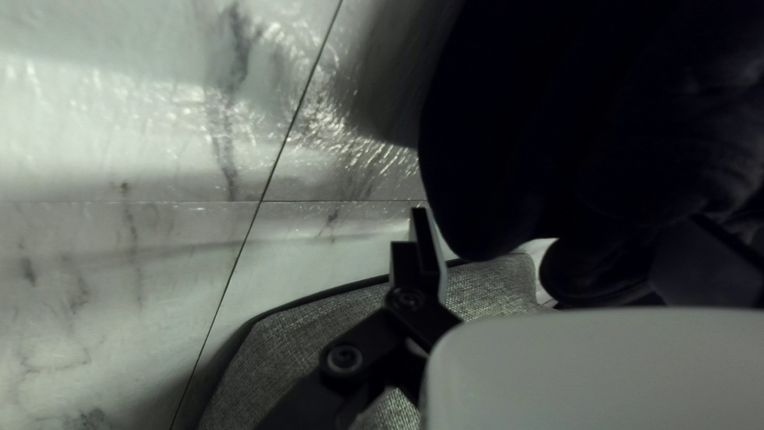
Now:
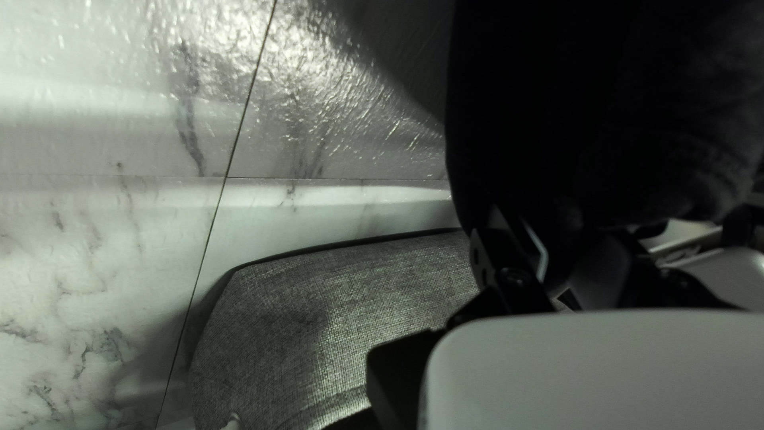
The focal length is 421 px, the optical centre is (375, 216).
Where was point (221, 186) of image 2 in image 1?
[253, 214]
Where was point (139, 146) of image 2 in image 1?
[155, 159]
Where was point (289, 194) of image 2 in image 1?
[330, 221]
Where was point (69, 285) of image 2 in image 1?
[37, 360]
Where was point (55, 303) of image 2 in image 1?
[15, 386]
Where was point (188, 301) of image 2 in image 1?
[192, 364]
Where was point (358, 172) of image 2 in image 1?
[408, 192]
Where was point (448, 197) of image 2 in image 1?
hidden
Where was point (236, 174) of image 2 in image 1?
[274, 197]
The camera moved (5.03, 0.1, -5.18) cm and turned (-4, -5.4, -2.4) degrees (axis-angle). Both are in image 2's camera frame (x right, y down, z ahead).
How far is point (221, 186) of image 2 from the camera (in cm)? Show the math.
Same point in image 1: (253, 214)
Lens distortion: small
With the camera's turn undone = (253, 214) rotated by (4, 5.4, 2.4) degrees = (295, 181)
Shift in x = 295 - 221 = 74 px
Pixels from centre = 295 - 375 = -80 px
Depth = (focal length · move right - pixels from centre · move ahead) / shift = (421 · 5.03 - (-80) · (-5.18)) / 74 = (2117.63 - 414.4) / 74 = 1703.23 / 74 = 23.0 cm
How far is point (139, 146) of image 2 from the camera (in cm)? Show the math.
Same point in image 1: (155, 159)
Lens distortion: small
With the camera's turn undone = (155, 159) rotated by (4, 5.4, 2.4) degrees = (204, 124)
Shift in x = 204 - 139 = 65 px
Pixels from centre = 204 - 375 = -171 px
Depth = (focal length · move right - pixels from centre · move ahead) / shift = (421 · 5.03 - (-171) · (-5.18)) / 65 = (2117.63 - 885.78) / 65 = 1231.85 / 65 = 19.0 cm
